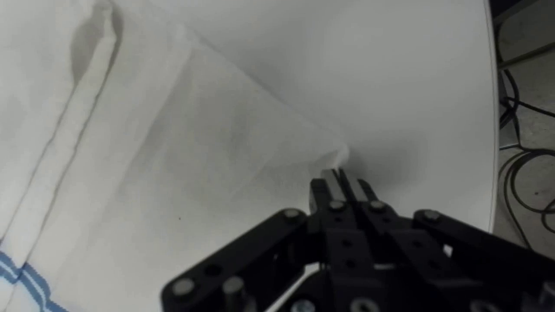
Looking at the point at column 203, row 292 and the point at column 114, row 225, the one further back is the point at column 114, row 225.
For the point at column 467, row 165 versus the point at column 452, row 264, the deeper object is the point at column 467, row 165.
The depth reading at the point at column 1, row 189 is 25.8 cm.
